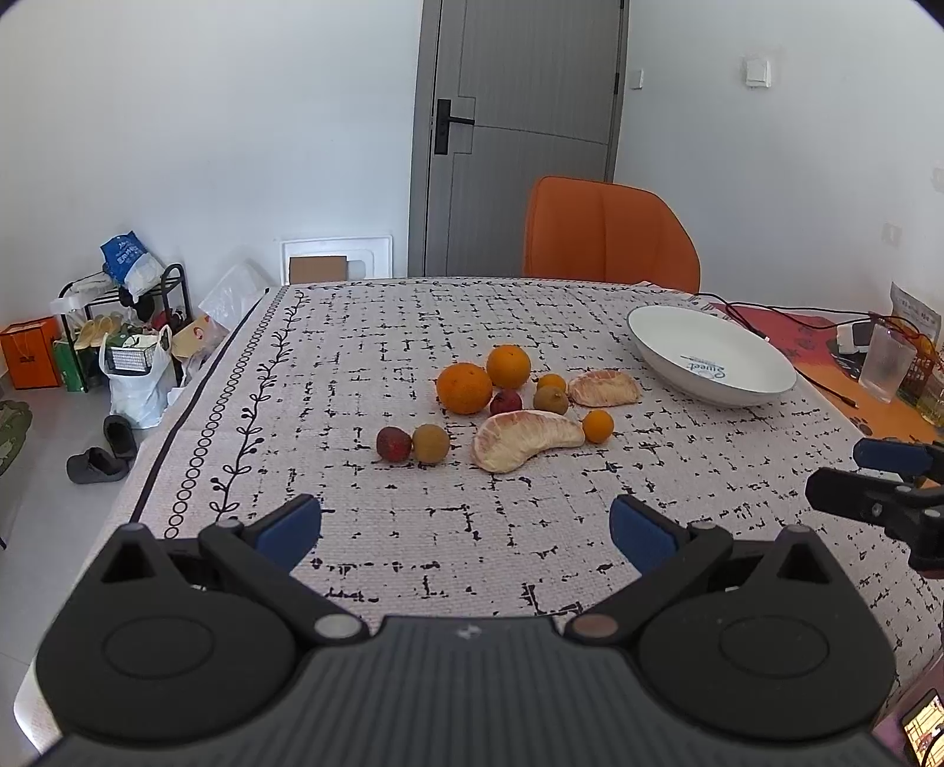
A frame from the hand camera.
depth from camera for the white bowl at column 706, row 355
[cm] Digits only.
46.8
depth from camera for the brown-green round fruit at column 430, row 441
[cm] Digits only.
28.8
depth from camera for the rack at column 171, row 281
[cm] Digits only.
149.0
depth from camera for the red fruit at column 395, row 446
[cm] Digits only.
28.4
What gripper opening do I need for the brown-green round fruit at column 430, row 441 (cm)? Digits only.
2.4
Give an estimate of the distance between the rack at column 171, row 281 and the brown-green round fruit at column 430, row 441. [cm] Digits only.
178.0
